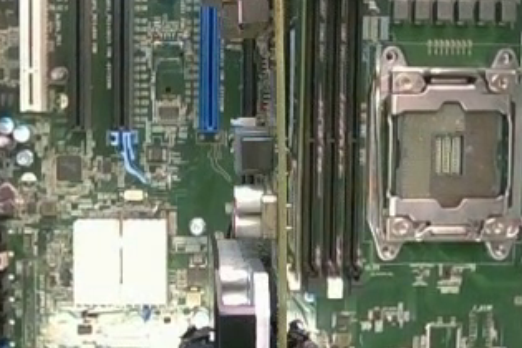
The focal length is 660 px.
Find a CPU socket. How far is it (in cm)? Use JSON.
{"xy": [446, 128], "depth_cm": 31.4}
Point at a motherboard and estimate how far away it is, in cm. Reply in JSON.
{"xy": [454, 251], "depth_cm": 32.1}
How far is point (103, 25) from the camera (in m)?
0.309
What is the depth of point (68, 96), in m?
0.309
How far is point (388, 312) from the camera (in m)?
0.322
